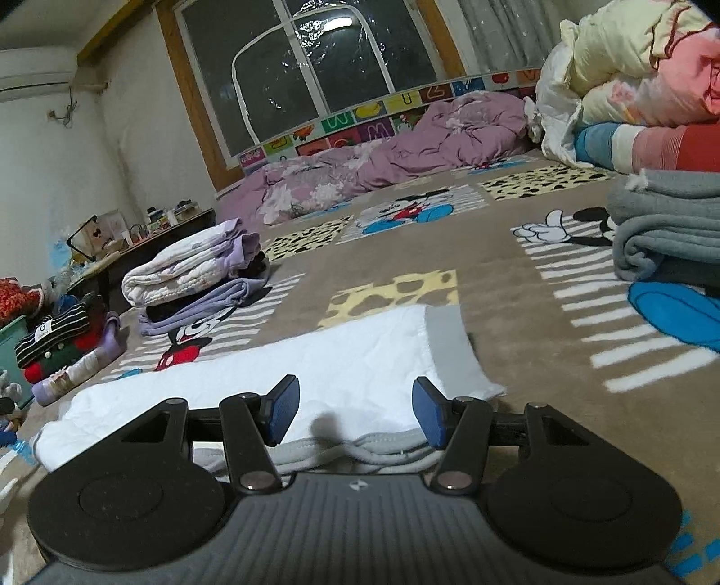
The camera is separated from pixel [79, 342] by 43.4 cm.
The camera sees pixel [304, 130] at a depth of 154.1 cm.
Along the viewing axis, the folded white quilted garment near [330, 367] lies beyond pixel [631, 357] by 7.2 cm.
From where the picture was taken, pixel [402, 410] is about 15.6 cm away.
